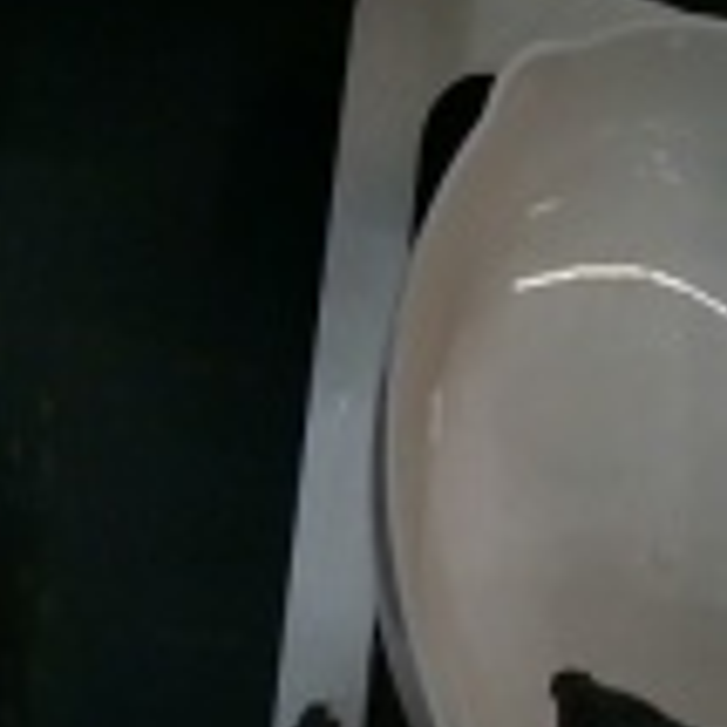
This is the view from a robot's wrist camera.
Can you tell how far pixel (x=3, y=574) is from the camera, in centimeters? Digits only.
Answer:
20.1
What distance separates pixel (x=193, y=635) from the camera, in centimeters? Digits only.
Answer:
20.6
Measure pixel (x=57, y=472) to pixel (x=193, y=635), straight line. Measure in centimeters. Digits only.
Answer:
3.5
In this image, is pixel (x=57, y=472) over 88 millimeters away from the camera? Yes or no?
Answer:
yes
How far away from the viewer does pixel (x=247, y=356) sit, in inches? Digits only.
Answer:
8.7
